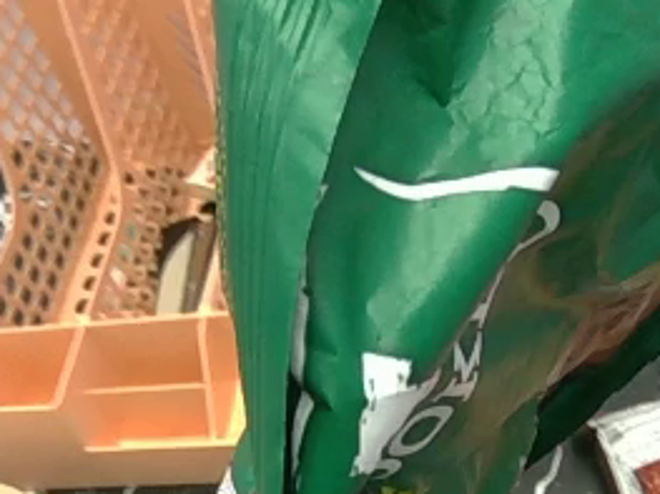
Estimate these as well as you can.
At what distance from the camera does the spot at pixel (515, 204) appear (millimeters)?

96 mm

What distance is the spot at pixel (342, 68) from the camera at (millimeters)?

92 mm

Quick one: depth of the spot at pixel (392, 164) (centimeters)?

9.8 cm

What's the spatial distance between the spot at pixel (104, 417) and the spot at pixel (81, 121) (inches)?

11.4 in

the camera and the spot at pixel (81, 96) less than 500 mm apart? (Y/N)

N

